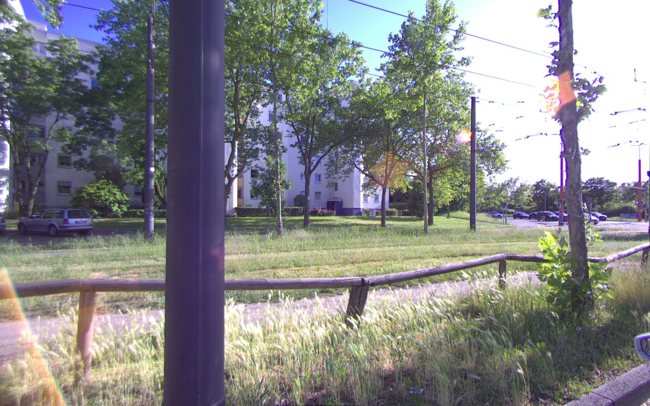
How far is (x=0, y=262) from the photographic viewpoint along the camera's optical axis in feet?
25.9

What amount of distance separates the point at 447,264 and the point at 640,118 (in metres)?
18.6

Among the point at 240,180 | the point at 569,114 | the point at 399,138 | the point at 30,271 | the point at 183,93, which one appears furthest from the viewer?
the point at 240,180

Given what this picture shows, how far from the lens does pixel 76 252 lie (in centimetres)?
915

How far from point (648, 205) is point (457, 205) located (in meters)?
43.4

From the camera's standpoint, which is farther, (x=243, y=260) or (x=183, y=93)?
(x=243, y=260)

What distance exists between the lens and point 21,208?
1153 inches

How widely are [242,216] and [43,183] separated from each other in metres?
20.4

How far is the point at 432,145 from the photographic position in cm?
3066

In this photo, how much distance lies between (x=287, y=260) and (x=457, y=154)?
24103 millimetres

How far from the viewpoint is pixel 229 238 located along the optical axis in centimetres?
1131

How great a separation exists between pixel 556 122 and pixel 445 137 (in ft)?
89.1

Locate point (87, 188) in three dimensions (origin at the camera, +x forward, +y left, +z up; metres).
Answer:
(31.94, 22.97, 1.59)

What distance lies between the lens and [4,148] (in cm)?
2949

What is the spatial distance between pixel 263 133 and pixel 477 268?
19669mm

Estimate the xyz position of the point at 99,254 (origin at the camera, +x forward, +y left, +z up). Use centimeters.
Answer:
(917, 628, -130)

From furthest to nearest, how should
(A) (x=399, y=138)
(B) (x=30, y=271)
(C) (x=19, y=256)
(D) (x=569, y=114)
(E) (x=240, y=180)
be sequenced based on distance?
1. (E) (x=240, y=180)
2. (A) (x=399, y=138)
3. (C) (x=19, y=256)
4. (B) (x=30, y=271)
5. (D) (x=569, y=114)

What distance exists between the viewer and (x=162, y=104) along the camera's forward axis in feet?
5.93

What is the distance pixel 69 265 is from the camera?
7685 mm

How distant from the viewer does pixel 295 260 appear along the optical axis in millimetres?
8498

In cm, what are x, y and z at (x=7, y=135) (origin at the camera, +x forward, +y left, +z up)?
(3030, 2905, 609)

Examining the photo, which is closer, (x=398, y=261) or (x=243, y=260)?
(x=243, y=260)

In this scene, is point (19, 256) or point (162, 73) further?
point (19, 256)
